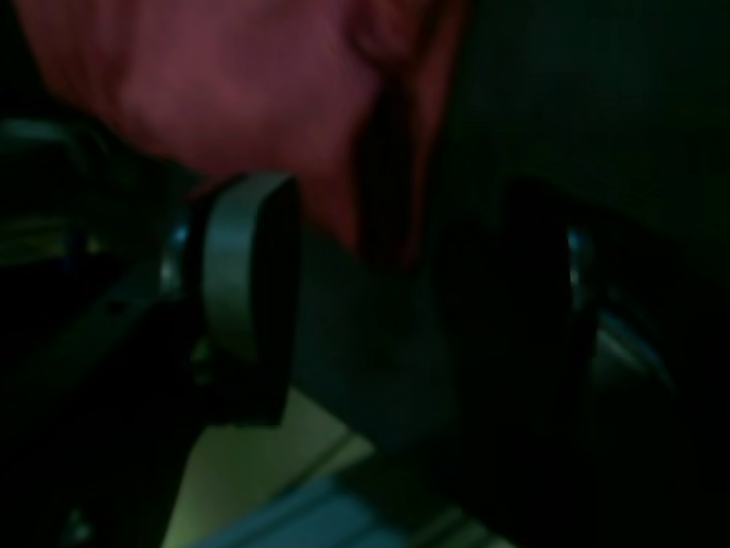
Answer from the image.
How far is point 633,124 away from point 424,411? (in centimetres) 10.6
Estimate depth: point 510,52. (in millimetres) 135
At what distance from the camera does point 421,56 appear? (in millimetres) 150
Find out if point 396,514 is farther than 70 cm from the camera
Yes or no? No
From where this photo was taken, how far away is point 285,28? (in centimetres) 17.6
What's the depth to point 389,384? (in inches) 7.6
